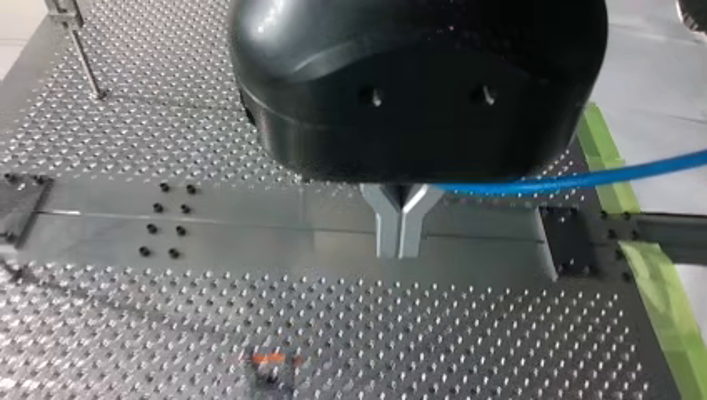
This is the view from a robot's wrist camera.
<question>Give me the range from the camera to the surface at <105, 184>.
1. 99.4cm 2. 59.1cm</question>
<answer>2</answer>
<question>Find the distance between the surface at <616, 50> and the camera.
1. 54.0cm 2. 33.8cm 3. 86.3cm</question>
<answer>3</answer>
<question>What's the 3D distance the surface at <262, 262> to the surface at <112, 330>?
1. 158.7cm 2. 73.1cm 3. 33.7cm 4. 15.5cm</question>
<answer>4</answer>
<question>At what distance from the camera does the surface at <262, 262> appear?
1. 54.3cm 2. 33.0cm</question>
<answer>1</answer>
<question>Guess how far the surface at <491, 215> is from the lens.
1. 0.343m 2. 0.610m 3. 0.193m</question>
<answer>2</answer>
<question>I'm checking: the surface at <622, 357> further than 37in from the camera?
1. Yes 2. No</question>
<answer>2</answer>
